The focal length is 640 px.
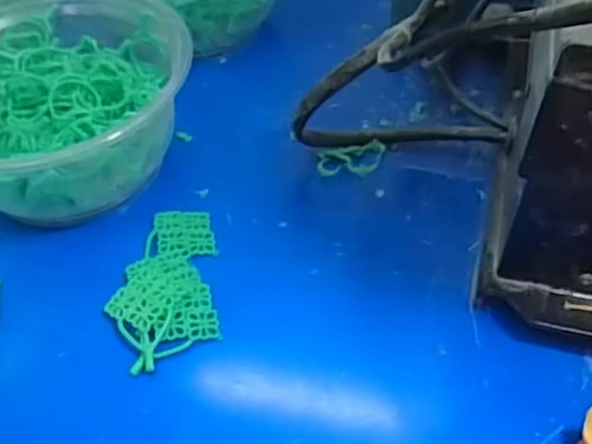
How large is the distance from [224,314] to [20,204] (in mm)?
106

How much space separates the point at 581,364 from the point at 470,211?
0.280 feet

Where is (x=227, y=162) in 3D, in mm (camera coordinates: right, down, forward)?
(-35, -30, 334)

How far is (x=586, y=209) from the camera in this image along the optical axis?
220mm

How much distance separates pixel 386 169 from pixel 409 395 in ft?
0.399

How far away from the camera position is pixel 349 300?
0.274m

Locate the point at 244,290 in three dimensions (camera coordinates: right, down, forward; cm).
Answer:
(-2.2, 3.0, 27.7)

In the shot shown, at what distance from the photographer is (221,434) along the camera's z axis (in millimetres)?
233

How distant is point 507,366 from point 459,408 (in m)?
0.027

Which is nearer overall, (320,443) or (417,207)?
(320,443)

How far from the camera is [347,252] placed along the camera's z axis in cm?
29.0

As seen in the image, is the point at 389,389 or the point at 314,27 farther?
the point at 314,27

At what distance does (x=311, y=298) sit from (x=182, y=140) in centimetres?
12.1

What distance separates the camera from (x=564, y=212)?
223mm

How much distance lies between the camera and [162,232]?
11.62 inches

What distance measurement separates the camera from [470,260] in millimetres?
281

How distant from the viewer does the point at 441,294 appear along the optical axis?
0.273m

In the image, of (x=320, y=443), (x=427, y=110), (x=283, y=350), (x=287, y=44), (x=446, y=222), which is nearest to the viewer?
(x=320, y=443)

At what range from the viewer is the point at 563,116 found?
0.625ft

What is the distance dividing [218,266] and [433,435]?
0.379 ft

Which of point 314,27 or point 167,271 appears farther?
point 314,27

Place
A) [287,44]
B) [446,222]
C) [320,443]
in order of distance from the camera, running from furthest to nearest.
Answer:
[287,44] → [446,222] → [320,443]

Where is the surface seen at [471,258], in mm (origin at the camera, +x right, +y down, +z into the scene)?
(77, 16, 282)
